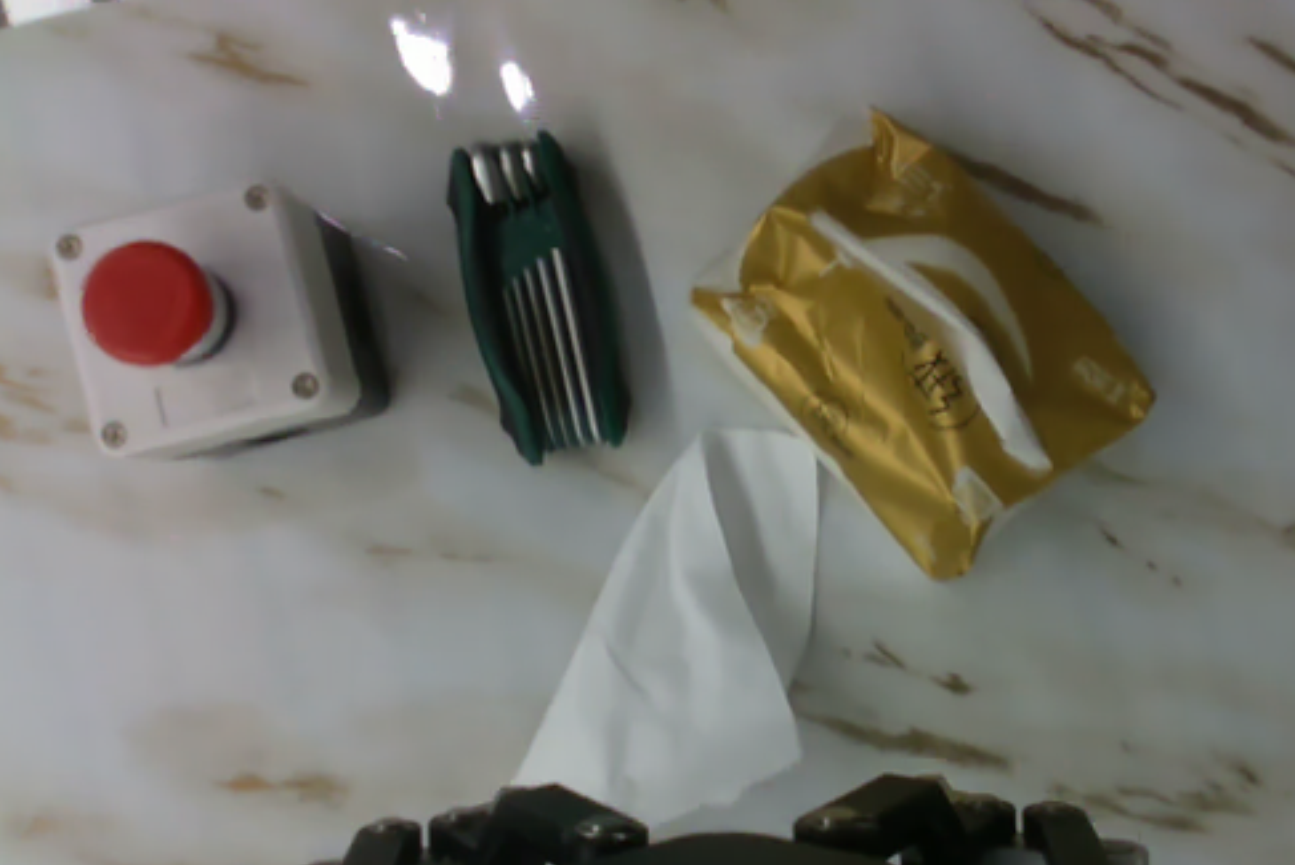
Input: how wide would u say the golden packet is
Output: 122 millimeters
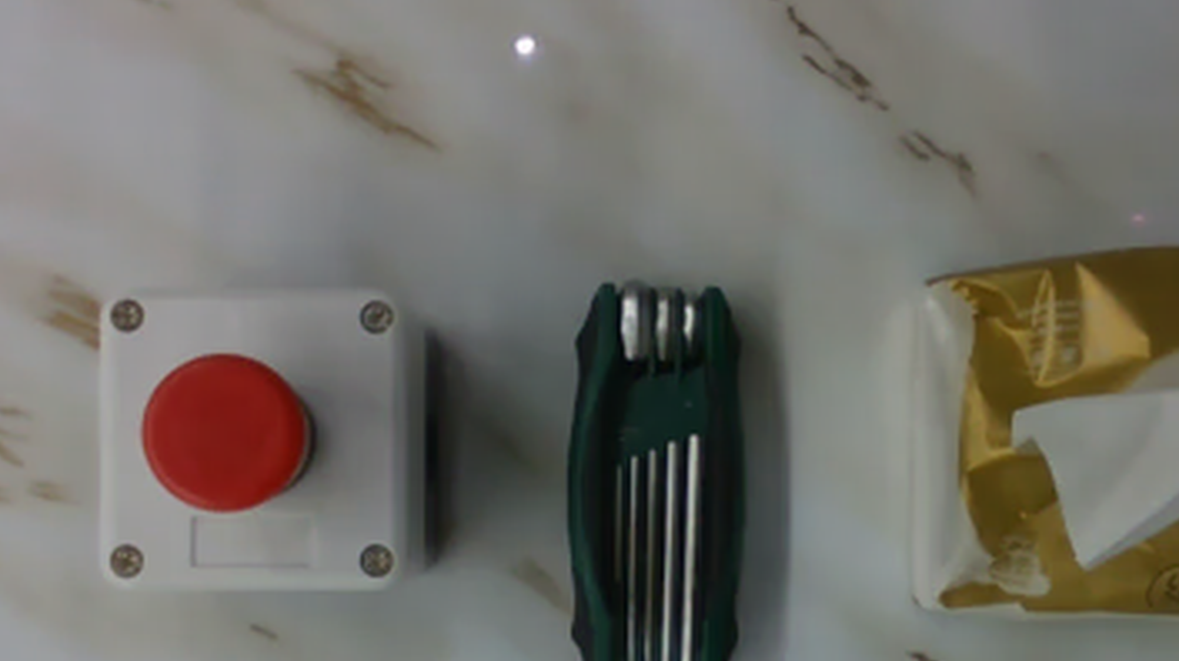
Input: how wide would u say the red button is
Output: 34 millimeters
